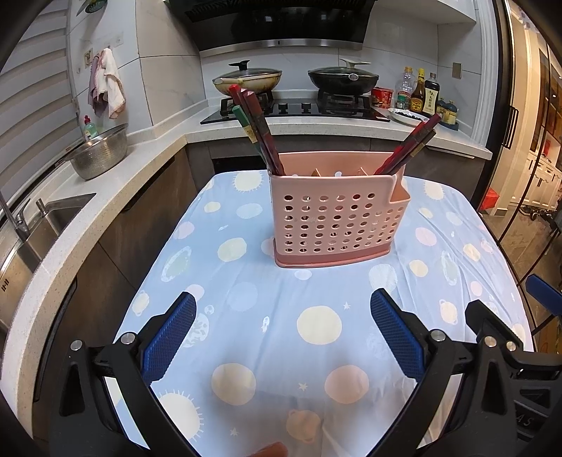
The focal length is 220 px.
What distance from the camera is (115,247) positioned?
0.41 meters

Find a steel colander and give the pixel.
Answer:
(99, 153)

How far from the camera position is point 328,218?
24.6 centimetres

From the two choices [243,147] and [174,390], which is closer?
[174,390]

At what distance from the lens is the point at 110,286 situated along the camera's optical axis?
1.231ft

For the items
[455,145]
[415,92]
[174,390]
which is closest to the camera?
[174,390]

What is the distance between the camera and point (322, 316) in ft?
0.80

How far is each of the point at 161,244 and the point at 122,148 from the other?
371 mm

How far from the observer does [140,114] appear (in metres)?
0.63

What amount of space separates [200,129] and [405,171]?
0.80 meters

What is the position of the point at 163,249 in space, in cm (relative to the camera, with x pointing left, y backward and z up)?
(20.5, -33.6, -3.8)

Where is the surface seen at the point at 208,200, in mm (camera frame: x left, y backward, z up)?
(152, -435, 59)

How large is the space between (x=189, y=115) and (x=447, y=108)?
1.33 meters

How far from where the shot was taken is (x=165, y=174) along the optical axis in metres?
0.61

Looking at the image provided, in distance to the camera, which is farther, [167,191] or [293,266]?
[167,191]

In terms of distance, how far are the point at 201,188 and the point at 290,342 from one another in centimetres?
78.5

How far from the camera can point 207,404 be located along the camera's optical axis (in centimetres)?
16.4

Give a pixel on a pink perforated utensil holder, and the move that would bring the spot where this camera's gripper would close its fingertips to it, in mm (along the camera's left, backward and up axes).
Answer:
(334, 218), offset (-62, -117, 46)

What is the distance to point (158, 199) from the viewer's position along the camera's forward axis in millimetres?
590

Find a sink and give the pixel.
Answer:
(41,225)
